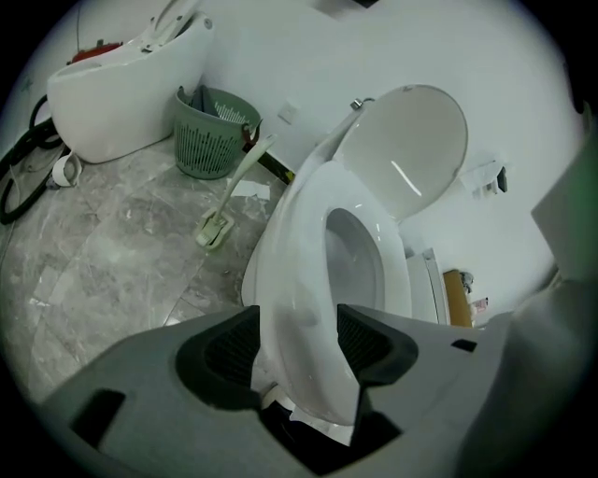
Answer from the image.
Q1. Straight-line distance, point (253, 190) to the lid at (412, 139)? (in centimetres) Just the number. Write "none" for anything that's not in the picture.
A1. 71.4

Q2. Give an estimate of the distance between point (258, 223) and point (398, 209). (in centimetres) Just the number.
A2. 57.9

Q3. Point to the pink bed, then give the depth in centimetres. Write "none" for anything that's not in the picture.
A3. none

